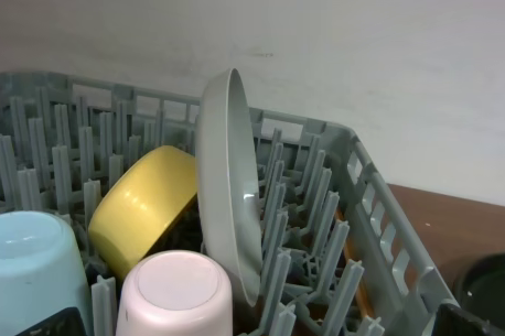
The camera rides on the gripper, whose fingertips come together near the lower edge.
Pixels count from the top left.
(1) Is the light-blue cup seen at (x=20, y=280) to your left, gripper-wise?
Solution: yep
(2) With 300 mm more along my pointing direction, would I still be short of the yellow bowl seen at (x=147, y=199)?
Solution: nope
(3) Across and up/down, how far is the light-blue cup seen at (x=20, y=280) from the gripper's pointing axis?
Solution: It's 0.124 m to the left and 0.046 m down.
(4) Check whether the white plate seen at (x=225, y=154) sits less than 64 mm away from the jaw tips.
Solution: nope
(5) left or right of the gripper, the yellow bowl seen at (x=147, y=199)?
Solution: Left for the yellow bowl seen at (x=147, y=199).
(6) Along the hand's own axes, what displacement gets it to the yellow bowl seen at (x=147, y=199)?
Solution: In the gripper's own frame, the offset from the fingertips to the yellow bowl seen at (x=147, y=199) is 0.081 m to the left, 0.039 m down and 0.155 m forward.
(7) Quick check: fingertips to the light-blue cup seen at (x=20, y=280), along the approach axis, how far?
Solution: Approx. 0.074 m.
